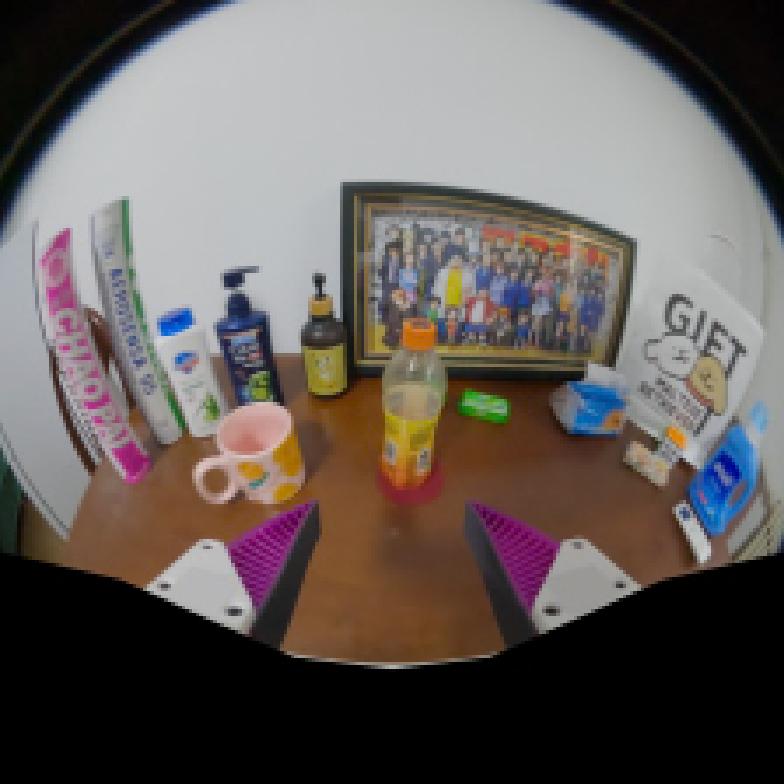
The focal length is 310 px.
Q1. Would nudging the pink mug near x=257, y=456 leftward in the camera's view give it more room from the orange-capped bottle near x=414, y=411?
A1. yes

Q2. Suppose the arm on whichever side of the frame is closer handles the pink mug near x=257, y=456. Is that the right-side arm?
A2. no

